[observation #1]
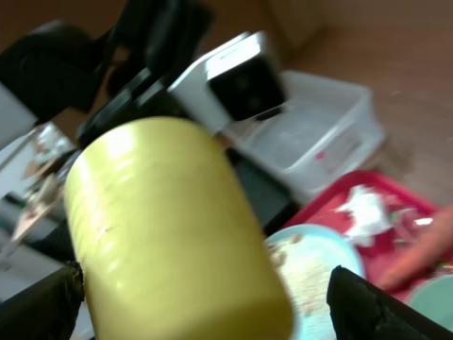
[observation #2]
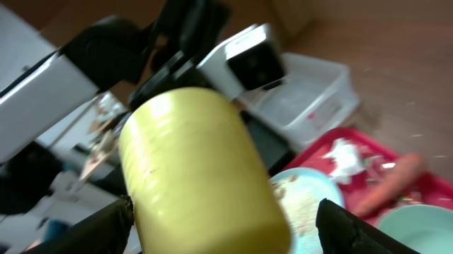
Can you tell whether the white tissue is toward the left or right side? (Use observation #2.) right
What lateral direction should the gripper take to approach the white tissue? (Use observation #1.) right
